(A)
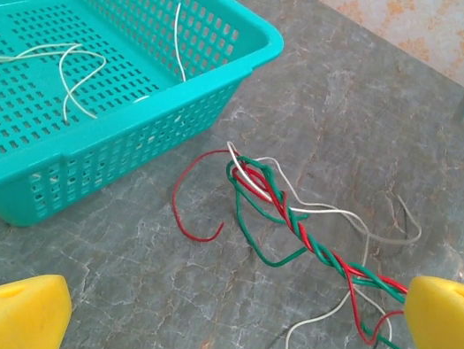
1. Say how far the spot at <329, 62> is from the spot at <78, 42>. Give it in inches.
Around 12.7 in
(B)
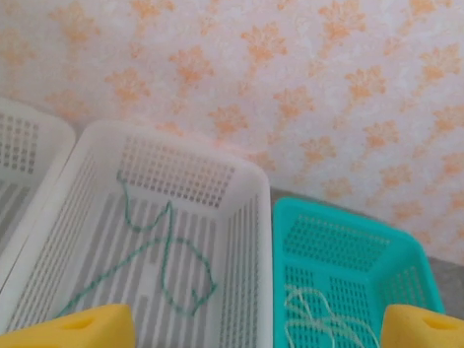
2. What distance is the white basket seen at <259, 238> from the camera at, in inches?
Around 19.7 in
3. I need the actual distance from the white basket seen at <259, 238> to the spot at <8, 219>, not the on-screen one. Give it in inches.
Around 12.6 in
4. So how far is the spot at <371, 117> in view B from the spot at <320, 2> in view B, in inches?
Around 7.1 in
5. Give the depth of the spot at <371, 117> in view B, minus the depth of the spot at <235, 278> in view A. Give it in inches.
10.8 in
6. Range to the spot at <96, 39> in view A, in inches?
Around 15.4 in
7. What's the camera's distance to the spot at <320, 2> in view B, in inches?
Around 16.7 in
